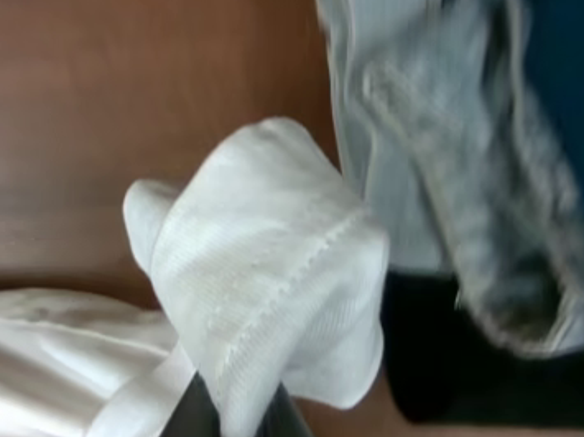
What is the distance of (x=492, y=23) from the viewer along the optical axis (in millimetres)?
172

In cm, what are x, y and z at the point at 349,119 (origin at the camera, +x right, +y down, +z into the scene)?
(1.9, -3.4, 18.2)

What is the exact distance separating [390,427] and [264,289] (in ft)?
0.554

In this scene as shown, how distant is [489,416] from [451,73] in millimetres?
134

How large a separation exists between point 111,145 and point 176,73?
4.2 centimetres

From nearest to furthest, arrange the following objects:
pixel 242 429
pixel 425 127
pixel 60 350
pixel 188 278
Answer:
pixel 242 429
pixel 188 278
pixel 425 127
pixel 60 350

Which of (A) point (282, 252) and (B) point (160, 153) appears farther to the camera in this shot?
(B) point (160, 153)

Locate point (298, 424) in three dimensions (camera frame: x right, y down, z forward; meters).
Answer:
(0.001, 0.027, 0.072)

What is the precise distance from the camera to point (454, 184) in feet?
0.556

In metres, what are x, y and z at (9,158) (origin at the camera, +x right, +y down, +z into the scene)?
(-0.123, -0.026, 0.221)

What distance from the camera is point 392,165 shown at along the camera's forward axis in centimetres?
17.1

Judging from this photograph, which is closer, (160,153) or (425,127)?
(425,127)

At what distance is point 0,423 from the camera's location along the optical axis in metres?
0.222

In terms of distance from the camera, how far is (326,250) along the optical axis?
0.301ft

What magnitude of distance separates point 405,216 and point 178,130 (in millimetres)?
104

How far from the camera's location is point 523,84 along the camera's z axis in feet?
0.551

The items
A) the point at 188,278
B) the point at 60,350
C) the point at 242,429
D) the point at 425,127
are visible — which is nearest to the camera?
the point at 242,429

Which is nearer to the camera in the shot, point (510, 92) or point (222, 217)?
point (222, 217)

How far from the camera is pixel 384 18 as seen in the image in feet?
0.563

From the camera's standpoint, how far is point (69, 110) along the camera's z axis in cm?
22.1

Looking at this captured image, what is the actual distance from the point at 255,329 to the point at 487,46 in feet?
0.425

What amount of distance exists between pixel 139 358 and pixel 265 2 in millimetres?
160

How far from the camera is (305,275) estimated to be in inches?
3.52
